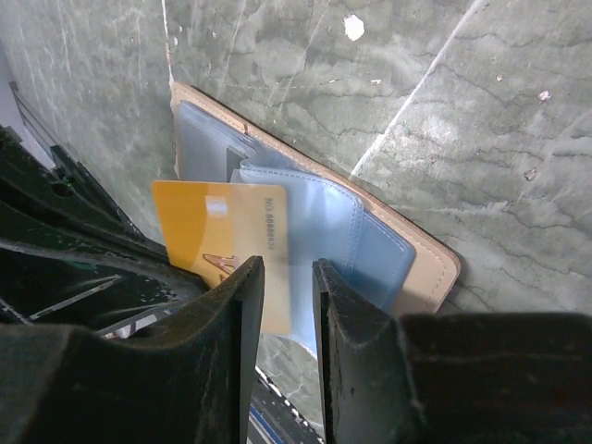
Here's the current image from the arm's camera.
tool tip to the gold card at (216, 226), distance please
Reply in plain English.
The Euclidean distance from the gripper fingertips to the gold card is 1.4 inches.

